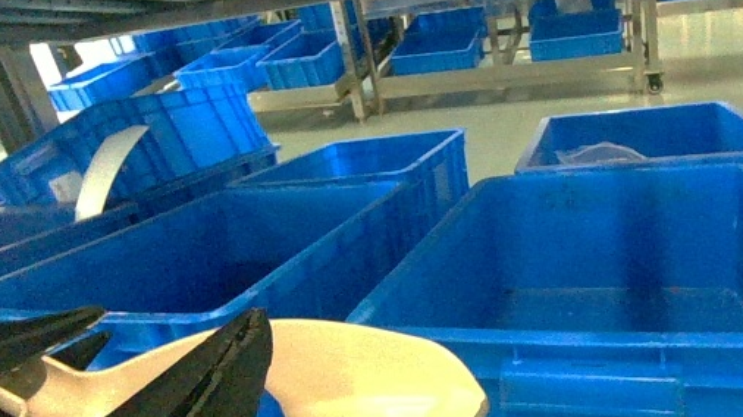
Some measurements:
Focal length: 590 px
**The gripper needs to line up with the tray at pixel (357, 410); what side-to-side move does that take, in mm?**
63 to the left

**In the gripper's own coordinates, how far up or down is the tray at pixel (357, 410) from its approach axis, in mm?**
182 down

